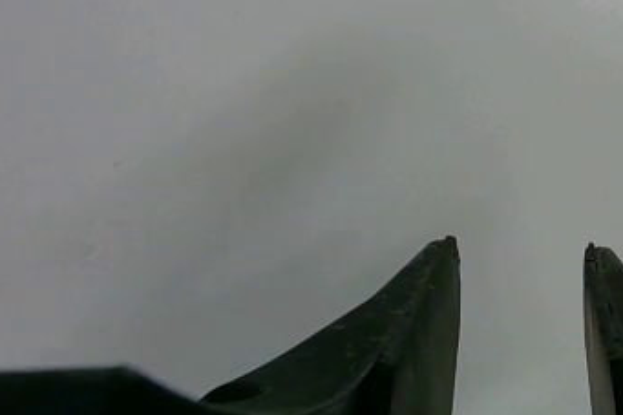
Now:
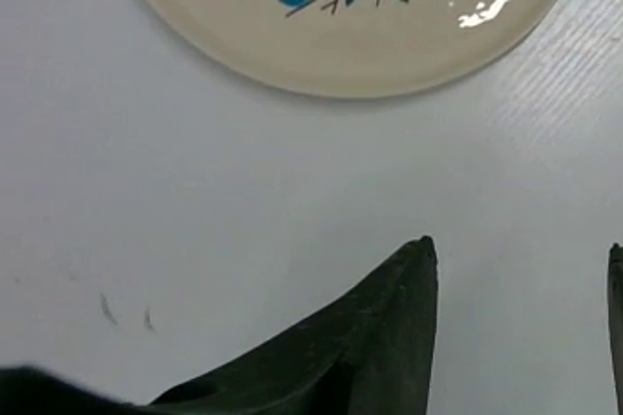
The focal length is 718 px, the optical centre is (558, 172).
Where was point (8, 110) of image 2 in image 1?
out of view
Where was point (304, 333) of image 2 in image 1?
on the gripper
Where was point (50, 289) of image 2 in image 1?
out of view
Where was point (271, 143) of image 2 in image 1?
out of view
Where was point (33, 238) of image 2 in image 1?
out of view
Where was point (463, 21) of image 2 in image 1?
out of view
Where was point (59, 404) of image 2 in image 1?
on the gripper
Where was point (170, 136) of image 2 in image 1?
out of view
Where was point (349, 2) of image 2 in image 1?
out of view
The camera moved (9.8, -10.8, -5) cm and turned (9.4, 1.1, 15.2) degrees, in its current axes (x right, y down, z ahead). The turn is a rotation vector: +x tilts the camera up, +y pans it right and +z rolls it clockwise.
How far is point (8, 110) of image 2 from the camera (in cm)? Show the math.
Match in image 1: out of view, so can't triangulate
Depth by eye: about 28.7 cm
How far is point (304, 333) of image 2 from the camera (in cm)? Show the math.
Match in image 1: it moves with the camera, so can't triangulate
Depth by eye: about 9.6 cm
